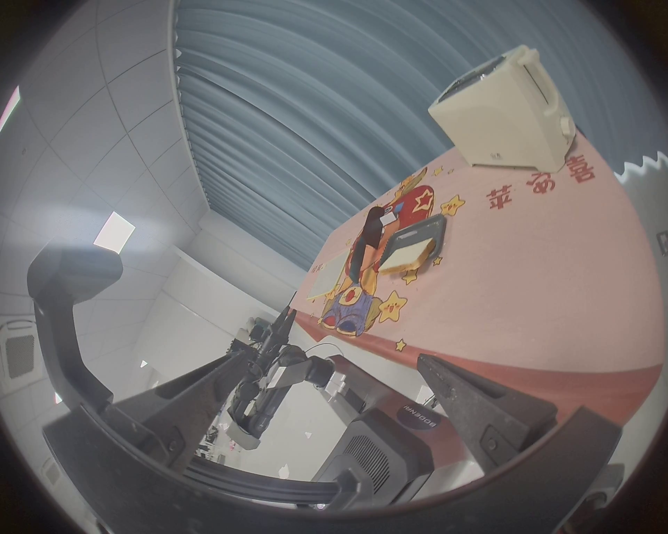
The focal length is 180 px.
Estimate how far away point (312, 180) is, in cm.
152.2
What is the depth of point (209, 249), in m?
3.52
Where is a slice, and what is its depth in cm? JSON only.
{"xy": [407, 255], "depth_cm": 30.8}
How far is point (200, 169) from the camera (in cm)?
218.3
